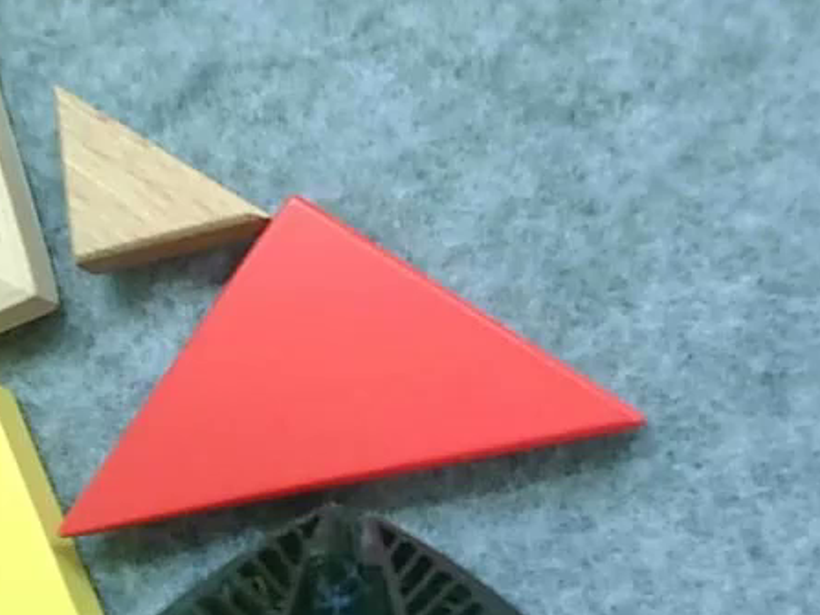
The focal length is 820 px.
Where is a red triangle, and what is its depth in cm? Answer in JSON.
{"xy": [332, 369], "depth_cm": 13.2}
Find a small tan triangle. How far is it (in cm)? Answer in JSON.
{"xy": [140, 204], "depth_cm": 13.9}
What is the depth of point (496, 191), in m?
0.142
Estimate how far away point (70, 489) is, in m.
0.144
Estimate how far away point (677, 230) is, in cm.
13.7
